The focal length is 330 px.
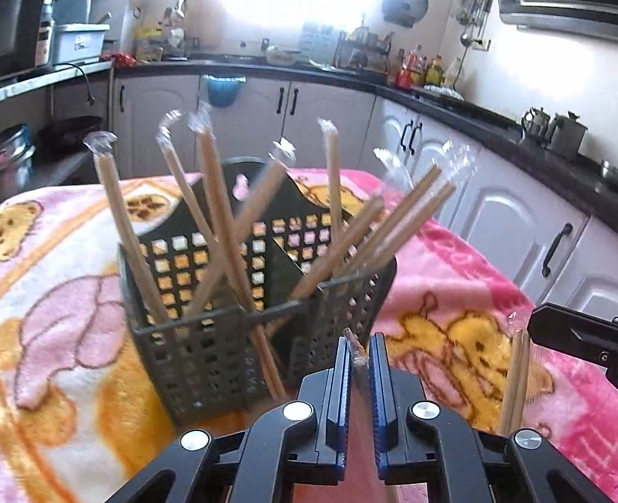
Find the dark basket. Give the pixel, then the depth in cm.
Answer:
(206, 352), 17.9 cm

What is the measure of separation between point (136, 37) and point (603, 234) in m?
2.206

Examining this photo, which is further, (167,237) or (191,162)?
(191,162)

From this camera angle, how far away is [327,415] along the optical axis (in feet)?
0.254

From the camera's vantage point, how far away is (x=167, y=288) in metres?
0.224

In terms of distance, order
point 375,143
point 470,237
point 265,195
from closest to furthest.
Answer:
point 265,195
point 470,237
point 375,143

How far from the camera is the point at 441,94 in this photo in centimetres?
108.8

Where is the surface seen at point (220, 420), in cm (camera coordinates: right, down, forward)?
(-7.0, 12.4, 21.7)

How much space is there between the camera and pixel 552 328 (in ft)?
0.367

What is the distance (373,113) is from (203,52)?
3.532 ft

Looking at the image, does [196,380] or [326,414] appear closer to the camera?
[326,414]

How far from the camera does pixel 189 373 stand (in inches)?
7.11

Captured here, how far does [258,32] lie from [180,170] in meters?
1.938

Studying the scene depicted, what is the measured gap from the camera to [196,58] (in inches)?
61.94

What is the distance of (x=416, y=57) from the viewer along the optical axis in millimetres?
1499

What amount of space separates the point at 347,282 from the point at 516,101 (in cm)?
154.3

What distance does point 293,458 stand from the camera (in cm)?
6.6

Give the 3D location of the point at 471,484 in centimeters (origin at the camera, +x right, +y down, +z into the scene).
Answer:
(3.0, 4.6, 4.7)
